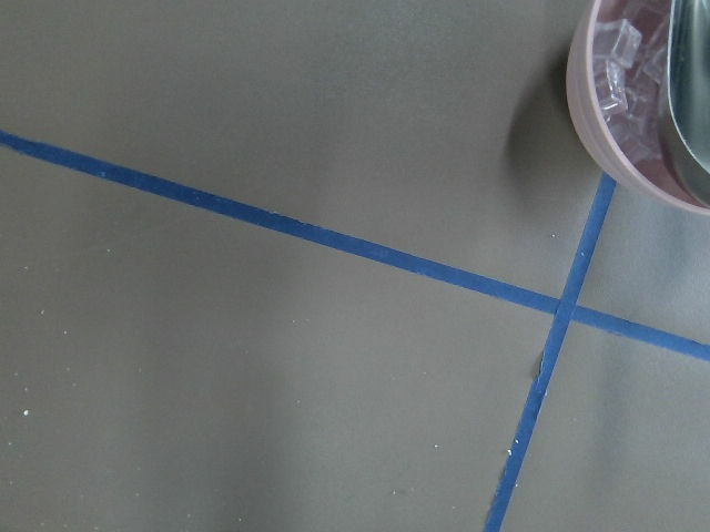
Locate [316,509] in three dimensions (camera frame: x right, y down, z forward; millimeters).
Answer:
(-24, 151, 316)

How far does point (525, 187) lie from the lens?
308mm

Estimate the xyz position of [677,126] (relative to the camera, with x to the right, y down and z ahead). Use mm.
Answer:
(136, -58, 217)

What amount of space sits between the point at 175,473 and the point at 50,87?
238 millimetres

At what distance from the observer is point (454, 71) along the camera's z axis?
0.301 metres

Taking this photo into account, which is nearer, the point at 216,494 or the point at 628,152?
the point at 628,152

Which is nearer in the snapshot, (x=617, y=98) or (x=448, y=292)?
(x=617, y=98)

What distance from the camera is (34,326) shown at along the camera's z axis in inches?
11.80

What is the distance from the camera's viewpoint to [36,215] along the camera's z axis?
0.295 metres

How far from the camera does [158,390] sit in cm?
30.6

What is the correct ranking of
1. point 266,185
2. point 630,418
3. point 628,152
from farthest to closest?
point 630,418 > point 266,185 > point 628,152

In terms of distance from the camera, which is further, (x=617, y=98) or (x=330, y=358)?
(x=330, y=358)

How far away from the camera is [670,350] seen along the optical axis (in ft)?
1.050

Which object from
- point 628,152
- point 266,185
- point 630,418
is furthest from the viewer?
point 630,418

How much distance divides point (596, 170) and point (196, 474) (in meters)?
0.304

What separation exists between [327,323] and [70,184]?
0.169 metres

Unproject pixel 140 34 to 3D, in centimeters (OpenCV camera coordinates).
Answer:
(-12.3, -13.1, 29.1)

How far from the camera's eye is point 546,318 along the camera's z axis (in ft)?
1.032

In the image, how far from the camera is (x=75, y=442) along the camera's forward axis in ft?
1.003

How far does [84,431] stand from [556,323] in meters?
0.292

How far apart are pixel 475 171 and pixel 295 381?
166 mm

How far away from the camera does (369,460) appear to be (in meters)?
0.315
